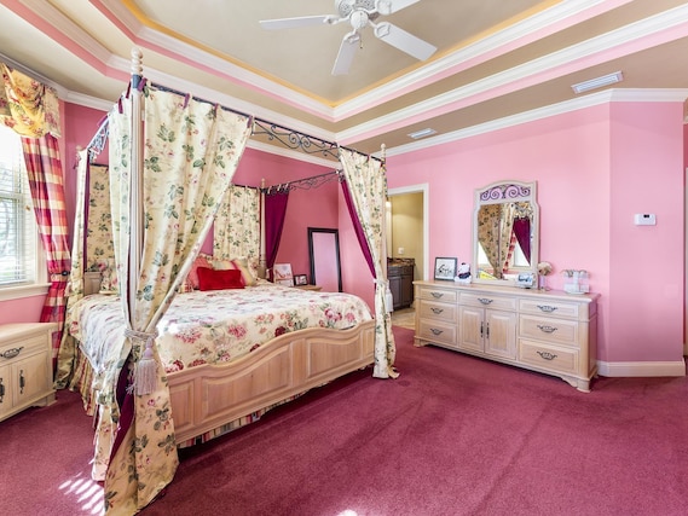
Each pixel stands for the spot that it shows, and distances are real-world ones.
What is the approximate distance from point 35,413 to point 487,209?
4829 mm

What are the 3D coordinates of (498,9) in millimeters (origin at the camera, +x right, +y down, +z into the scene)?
(1247, -1997, 2489)

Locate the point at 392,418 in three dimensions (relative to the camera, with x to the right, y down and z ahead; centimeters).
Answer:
(38, 124, 244)

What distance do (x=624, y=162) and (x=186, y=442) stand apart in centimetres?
451

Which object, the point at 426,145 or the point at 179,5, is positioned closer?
the point at 179,5

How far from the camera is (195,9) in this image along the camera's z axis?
2647mm

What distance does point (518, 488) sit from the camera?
1.71 metres

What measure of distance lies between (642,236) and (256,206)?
15.1 feet

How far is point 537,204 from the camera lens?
3.60 meters

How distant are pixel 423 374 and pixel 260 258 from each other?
9.07 ft

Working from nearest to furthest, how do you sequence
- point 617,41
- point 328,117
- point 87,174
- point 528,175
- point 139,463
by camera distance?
point 139,463 → point 617,41 → point 87,174 → point 528,175 → point 328,117

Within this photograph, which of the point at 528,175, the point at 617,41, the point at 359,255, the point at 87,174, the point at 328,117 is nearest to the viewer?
the point at 617,41

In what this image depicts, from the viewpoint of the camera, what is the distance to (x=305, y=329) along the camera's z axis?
270cm

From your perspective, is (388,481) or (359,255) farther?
(359,255)

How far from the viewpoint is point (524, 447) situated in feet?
6.73

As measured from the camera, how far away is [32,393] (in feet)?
8.48

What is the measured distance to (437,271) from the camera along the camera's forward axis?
4.48 m

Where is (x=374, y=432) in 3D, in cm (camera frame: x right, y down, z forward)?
(22, 125, 228)

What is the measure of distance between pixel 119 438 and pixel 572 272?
3.95 meters

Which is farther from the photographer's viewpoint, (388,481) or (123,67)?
(123,67)

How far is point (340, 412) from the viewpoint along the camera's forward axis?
2553 mm

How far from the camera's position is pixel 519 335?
325 centimetres

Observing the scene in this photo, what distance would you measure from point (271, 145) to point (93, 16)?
2542mm
